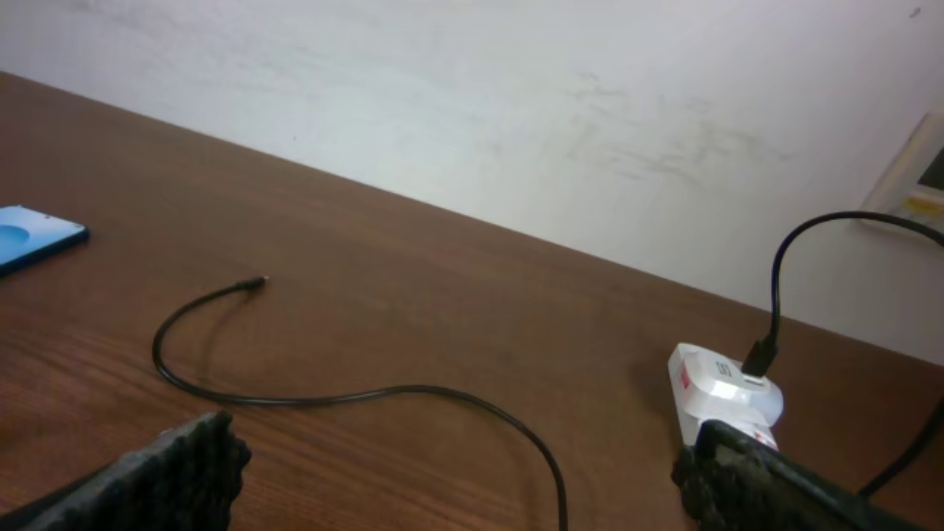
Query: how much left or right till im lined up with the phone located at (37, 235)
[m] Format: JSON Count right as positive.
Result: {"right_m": -0.343}
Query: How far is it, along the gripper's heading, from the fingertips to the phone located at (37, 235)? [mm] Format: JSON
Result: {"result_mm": 278}
